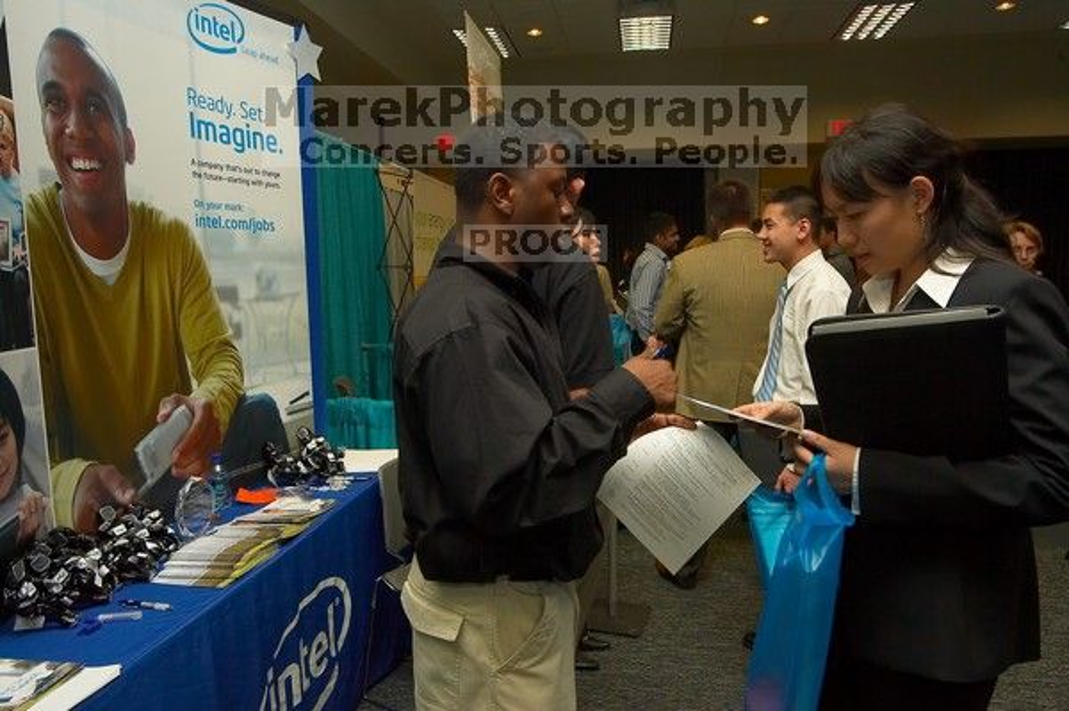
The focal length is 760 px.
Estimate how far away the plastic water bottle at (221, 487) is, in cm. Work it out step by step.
Edges: (215, 454), (225, 511)
Real span ≈ 15.2 cm
Span in the image = sqrt((225 - 215)^2 + (511 - 454)^2) = 58 px
Distance from the camera = focal length * real span / span in the image = 760 * 15.2 / 58 = 199.2 cm
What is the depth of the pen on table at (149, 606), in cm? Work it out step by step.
Edges: (120, 603), (172, 608)
Real span ≈ 9.7 cm
Span in the image = sqrt((172 - 120)^2 + (608 - 603)^2) = 52 px
Distance from the camera = focal length * real span / span in the image = 760 * 9.7 / 52 = 141.8 cm
